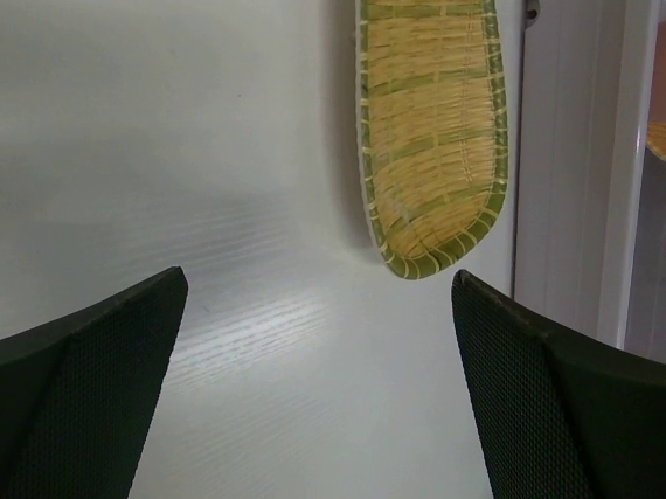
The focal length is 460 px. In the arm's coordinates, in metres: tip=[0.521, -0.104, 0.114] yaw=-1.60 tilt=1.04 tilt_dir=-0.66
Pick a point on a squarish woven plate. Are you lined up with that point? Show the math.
Squarish woven plate: at (431, 116)
Where the gripper would land if lowered straight down: (180, 243)
Offset right in the image ≈ 0.188 m
Offset up in the image ≈ 0.074 m
Image right, in the arm's axes = (cos(yaw), sin(yaw)) = (cos(-1.60), sin(-1.60)) = (-0.029, -1.000)
Image up, in the arm's axes = (-sin(yaw), cos(yaw)) = (1.000, -0.029)
Move = offset right · image right + offset up · image up = 0.188 · (-0.029, -1.000) + 0.074 · (1.000, -0.029) = (0.069, -0.190) m
Goal = tip + move = (0.521, -0.104) + (0.069, -0.190) = (0.590, -0.294) m
Distance to move = √(0.069² + (-0.190)²) = 0.202 m
Lined up (within 0.02 m)? 0.202 ≥ 0.02, so no
